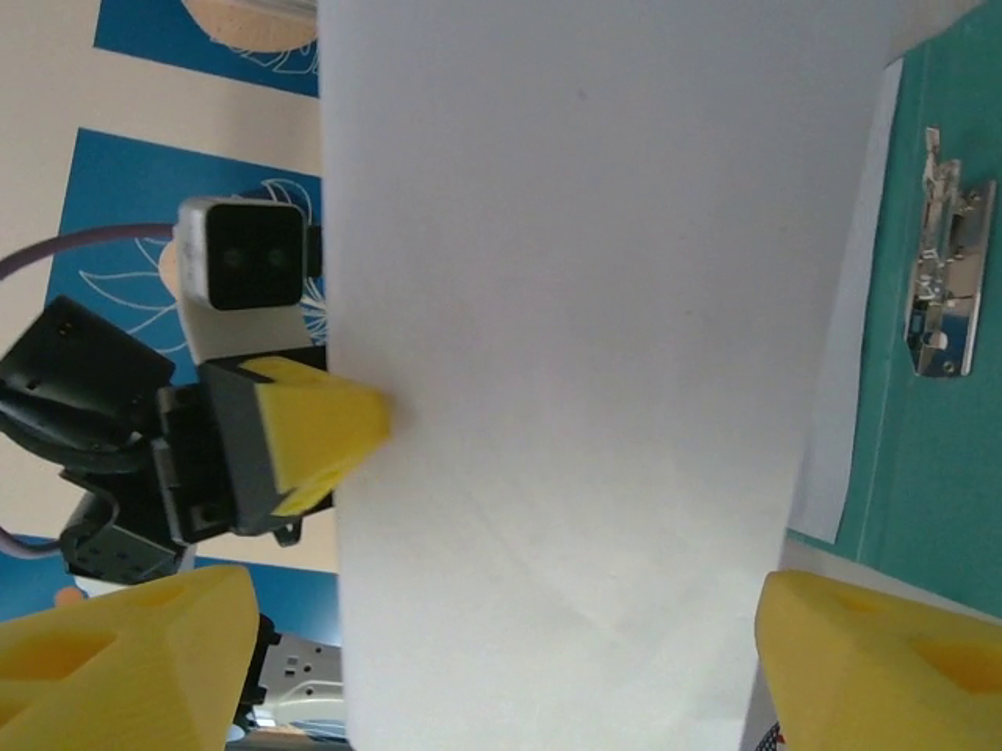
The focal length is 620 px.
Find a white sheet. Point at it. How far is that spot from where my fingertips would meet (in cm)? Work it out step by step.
Where the fingertips would meet: at (506, 595), depth ~ 9.4 cm
White sheet: at (589, 196), depth ~ 17.1 cm
Forward = object depth - fingertip depth = 17.1 - 9.4 = 7.7 cm
Right of the fingertips ~ 2.4 cm
Down from the fingertips ~ -8.4 cm
Straight-line distance = sqrt(forward**2 + right**2 + down**2) = sqrt(7.7**2 + 2.4**2 + (-8.4)**2) = 11.6 cm
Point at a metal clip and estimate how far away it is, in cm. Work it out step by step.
Pixel: (944, 301)
Opposite edges: (937, 376), (961, 163)
Size in the image = sqrt((961 - 937)**2 + (376 - 163)**2) = 214 px
Physical size ~ 11.3 cm
Depth = focal length * physical size / size in the image = 620 * 11.3 / 214 = 32.7 cm
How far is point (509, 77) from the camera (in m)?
0.173
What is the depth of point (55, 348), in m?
0.263
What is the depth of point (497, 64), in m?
0.172
